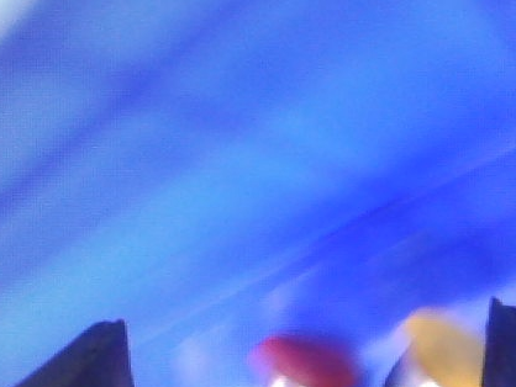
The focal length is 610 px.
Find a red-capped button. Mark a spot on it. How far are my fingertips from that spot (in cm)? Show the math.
Where the fingertips would meet: pixel (310, 359), depth: about 11.7 cm
Red-capped button: pixel (316, 364), depth: about 21.0 cm
Forward = object depth - fingertip depth = 21.0 - 11.7 = 9.3 cm
Right of the fingertips: about 0.4 cm
Down from the fingertips: about 2.7 cm
Straight-line distance = sqrt(forward^2 + right^2 + down^2) = sqrt(9.3^2 + 0.4^2 + 2.7^2) = 9.7 cm
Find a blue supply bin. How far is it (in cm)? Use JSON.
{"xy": [215, 130], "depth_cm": 16.3}
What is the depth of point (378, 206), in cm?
23.8
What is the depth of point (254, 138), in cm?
17.2
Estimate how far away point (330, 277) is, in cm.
24.9
